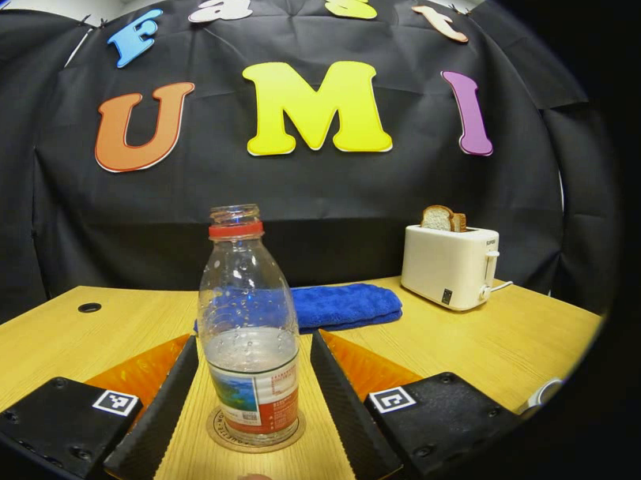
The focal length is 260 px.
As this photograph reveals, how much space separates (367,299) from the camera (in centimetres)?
41.7

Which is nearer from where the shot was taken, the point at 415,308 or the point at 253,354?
the point at 253,354

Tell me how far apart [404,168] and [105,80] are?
3.036ft

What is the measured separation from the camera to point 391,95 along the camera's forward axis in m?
0.53

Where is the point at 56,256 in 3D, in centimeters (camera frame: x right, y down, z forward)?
(-73.3, 6.5, 40.8)

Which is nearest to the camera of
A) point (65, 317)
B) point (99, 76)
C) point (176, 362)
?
point (176, 362)

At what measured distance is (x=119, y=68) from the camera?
404mm

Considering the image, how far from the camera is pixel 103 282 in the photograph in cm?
46.6

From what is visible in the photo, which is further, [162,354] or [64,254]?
[64,254]

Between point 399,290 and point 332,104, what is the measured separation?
503mm

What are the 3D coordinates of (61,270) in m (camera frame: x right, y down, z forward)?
(-0.723, 0.114, 0.418)

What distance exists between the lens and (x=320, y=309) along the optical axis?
0.38 metres

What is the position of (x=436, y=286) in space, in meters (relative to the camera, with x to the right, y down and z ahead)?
(0.228, 0.099, 0.439)

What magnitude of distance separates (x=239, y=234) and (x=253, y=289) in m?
0.03

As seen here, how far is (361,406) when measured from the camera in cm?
7.7

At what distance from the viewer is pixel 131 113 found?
435mm

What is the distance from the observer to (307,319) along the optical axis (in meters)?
0.36

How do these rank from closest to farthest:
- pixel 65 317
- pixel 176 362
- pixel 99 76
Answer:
pixel 176 362 < pixel 65 317 < pixel 99 76

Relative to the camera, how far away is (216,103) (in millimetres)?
482

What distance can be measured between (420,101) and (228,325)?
0.70m

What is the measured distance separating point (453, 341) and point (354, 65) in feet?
2.35

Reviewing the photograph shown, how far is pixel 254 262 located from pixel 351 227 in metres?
0.45
